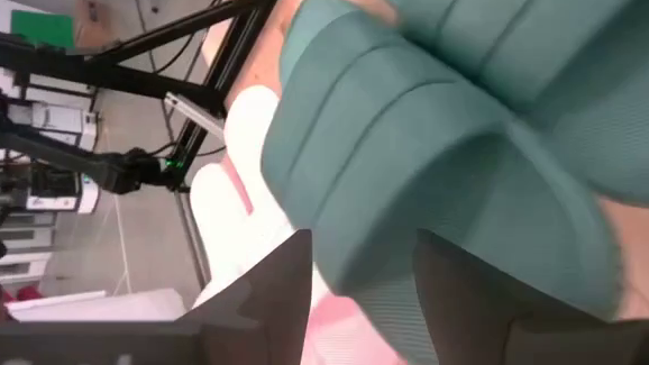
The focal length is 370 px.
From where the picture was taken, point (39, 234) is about 5.37 m away.
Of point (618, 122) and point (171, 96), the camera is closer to point (618, 122).
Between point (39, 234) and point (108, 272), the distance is 1.91 m.
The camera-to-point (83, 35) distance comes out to 4.96 m.
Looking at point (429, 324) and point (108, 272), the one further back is point (108, 272).
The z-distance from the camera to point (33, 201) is 5.23 m.
